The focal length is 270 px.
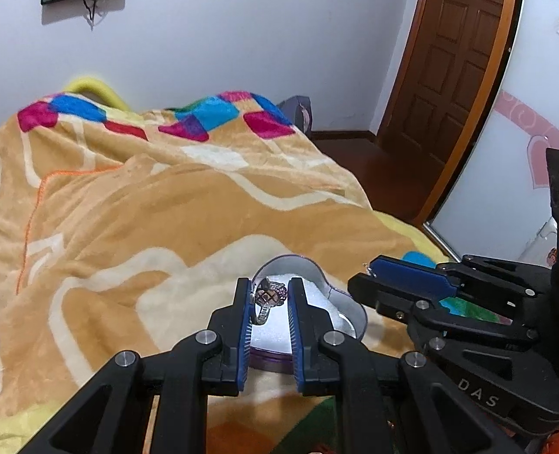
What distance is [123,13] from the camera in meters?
0.738

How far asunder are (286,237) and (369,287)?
15.4 centimetres

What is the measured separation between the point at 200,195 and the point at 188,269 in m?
0.088

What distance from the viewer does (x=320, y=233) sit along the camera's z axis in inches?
11.78

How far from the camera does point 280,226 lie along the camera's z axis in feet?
0.948

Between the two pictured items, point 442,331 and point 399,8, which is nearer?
point 442,331

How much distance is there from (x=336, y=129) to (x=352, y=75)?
452 mm

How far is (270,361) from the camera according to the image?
17.1cm

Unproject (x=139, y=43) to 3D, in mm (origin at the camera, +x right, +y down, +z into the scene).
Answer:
(-645, -848, 892)

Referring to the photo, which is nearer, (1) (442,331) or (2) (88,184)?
(1) (442,331)

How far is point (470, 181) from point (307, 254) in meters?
1.078

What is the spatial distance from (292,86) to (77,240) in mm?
1576

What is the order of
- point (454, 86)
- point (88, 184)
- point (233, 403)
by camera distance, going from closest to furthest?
1. point (233, 403)
2. point (88, 184)
3. point (454, 86)

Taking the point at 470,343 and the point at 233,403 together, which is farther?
the point at 233,403

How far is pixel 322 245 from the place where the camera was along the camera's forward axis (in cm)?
28.6

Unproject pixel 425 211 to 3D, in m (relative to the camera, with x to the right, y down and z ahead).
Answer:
(0.712, -0.070, 1.164)

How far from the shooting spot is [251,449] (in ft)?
0.424

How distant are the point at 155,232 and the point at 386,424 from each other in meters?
0.242

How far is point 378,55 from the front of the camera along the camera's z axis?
158.2cm

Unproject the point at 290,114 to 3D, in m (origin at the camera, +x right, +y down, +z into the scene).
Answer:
(0.062, -0.608, 1.360)

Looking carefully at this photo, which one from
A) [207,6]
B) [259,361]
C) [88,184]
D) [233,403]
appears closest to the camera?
[233,403]

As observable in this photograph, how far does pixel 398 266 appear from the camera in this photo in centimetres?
15.0

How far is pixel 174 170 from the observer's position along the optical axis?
0.959 ft
